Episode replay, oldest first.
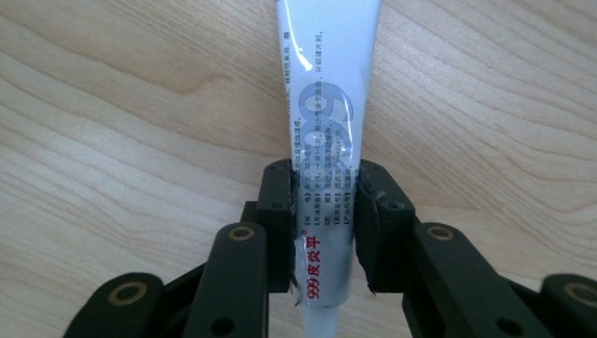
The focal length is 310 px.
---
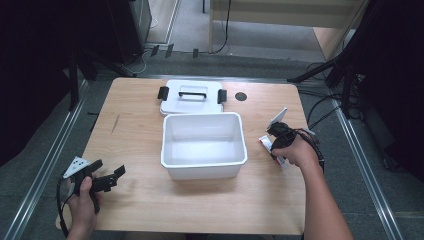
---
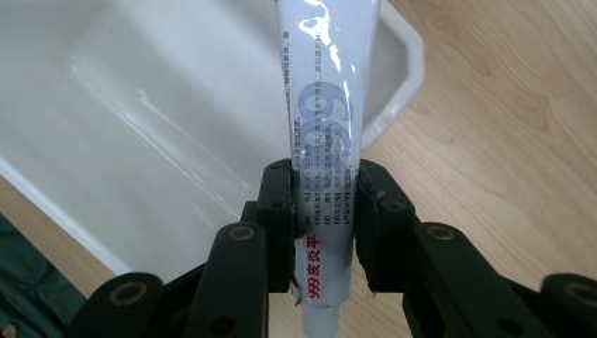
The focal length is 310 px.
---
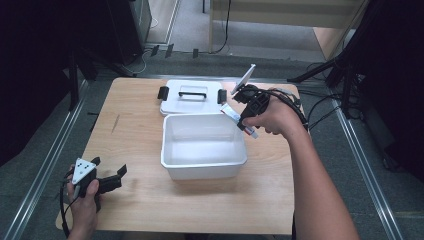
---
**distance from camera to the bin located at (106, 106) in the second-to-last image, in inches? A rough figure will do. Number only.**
11

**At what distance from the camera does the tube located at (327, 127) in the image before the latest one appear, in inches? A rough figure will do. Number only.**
3

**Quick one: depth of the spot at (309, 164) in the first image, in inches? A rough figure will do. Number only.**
3

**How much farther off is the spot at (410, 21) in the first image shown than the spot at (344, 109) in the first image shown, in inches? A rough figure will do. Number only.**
1

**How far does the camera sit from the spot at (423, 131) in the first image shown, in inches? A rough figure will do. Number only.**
4

